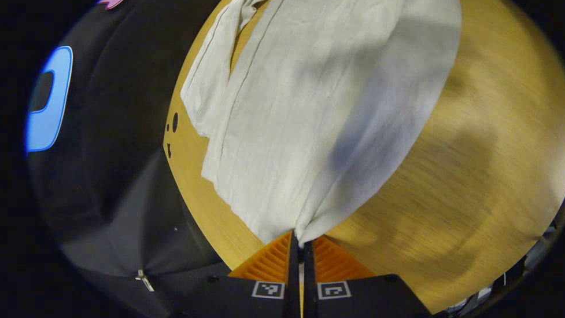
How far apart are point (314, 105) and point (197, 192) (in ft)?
0.932

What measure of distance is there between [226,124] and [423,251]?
228 mm

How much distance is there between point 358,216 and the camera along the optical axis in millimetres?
110

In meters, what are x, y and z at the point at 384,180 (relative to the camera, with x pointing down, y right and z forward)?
(0.015, 0.061, 0.098)

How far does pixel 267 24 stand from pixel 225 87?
10.8cm

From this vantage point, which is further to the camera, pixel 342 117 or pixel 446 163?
pixel 342 117

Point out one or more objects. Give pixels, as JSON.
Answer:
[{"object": "round wooden table", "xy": [483, 171]}]

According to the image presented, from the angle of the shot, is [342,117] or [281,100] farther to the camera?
[281,100]

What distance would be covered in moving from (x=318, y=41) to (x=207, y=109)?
20.2 cm

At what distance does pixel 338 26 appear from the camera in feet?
0.345

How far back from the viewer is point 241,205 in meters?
0.198

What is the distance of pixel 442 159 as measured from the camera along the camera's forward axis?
0.237 ft

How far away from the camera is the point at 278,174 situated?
0.154 metres

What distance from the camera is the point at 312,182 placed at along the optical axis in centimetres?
12.8

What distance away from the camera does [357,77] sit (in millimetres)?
100

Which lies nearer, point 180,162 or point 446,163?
point 446,163

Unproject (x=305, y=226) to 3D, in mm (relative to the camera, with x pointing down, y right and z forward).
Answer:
(57, 16, 127)

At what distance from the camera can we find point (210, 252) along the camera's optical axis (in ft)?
1.880
